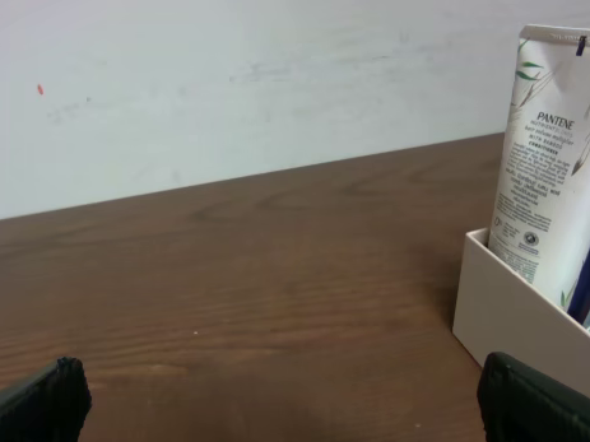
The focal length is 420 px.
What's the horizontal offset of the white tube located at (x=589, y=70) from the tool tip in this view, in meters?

Should be 0.143 meters to the right.

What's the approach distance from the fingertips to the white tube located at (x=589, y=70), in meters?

Looks like 0.130 meters.

